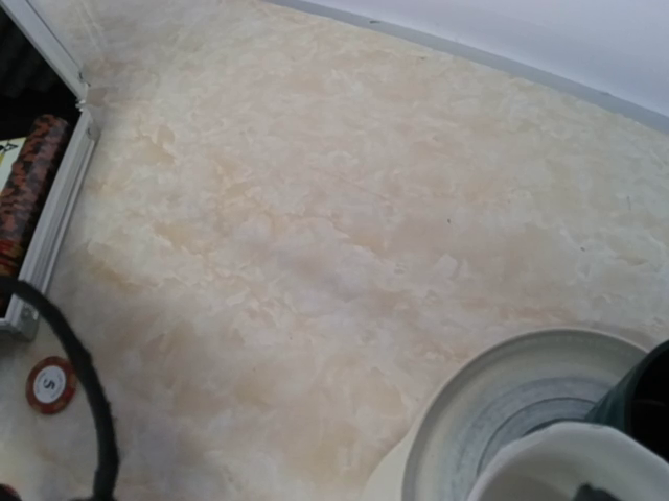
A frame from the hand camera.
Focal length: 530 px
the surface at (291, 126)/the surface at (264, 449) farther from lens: the surface at (291, 126)
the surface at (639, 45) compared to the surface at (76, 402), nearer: the surface at (76, 402)
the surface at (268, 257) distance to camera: 36.9 centimeters
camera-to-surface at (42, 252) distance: 36.8 centimeters
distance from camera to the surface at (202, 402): 31.9 centimeters
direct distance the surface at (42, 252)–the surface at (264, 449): 22.1 centimeters
